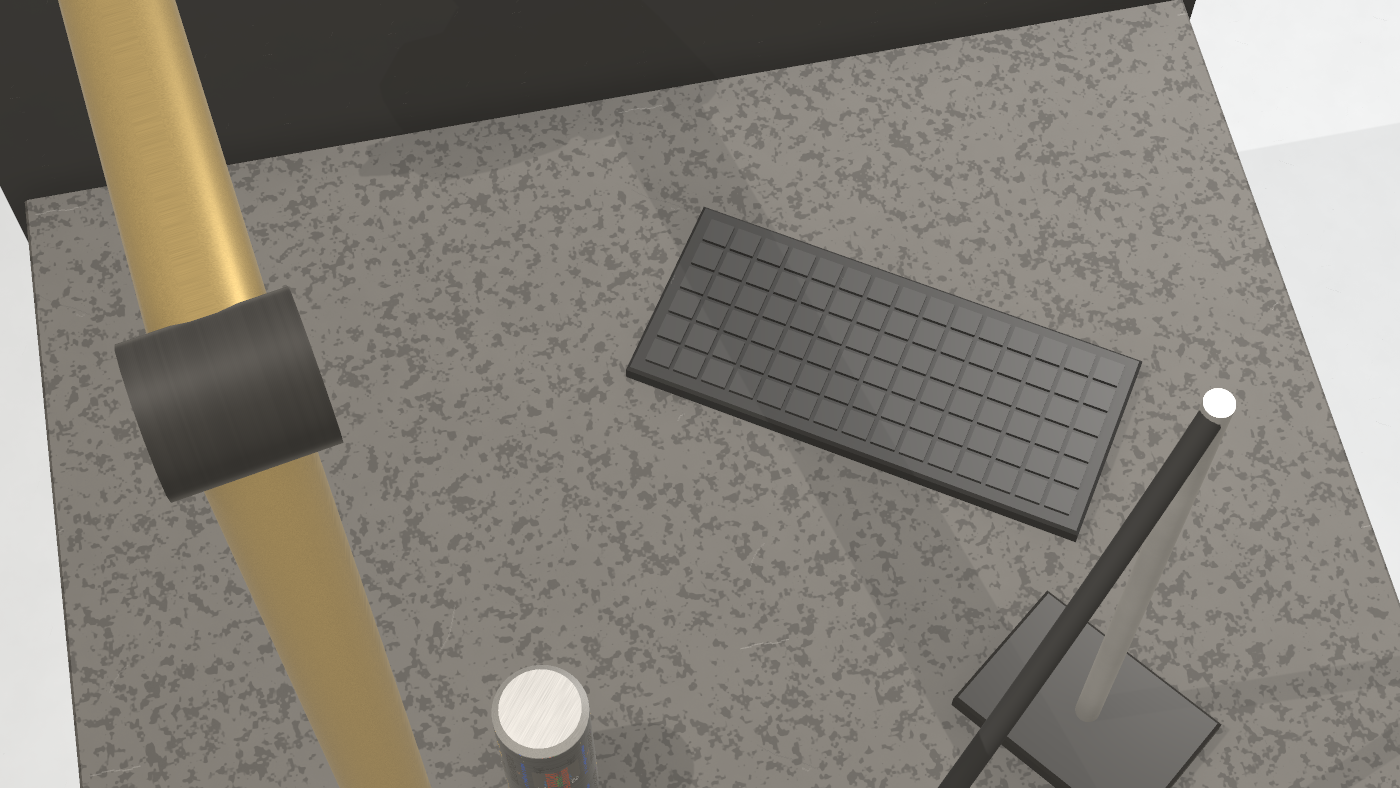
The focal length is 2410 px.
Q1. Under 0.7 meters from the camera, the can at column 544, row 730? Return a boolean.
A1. false

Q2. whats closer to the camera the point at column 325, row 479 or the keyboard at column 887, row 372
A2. point at column 325, row 479

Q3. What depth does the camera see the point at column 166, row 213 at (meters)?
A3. 0.78

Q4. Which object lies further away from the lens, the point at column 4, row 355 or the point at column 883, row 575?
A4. point at column 4, row 355

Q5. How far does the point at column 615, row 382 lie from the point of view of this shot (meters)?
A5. 1.54

